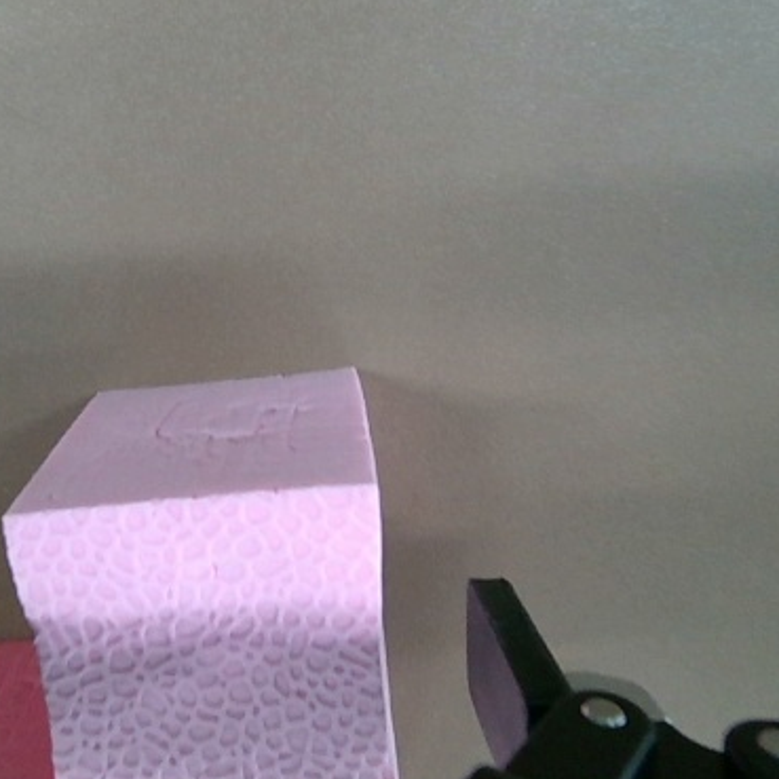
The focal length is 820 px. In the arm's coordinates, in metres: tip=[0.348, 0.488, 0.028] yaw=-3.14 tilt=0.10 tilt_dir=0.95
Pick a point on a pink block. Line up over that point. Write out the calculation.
Pink block: at (195, 537)
Spot straight below the gripper: (227, 596)
Offset right in the picture ≈ 0.000 m
Offset up in the picture ≈ 0.030 m
Picture right, in the arm's axes = (cos(yaw), sin(yaw)) = (cos(-3.14), sin(-3.14)) = (-1.000, -0.002)
Picture up, in the arm's axes = (-sin(yaw), cos(yaw)) = (0.002, -1.000)
Move = offset right * picture right + offset up * picture up = 0.000 * (-1.000, -0.002) + 0.030 * (0.002, -1.000) = (0.000, -0.030) m
New position = tip + move = (0.348, 0.488) + (0.000, -0.030) = (0.348, 0.458) m
Length of the move = sqrt(0.000^2 + (-0.030)^2) = 0.030 m
Lined up before the move (within 0.02 m)? 0.030 >= 0.02, so no
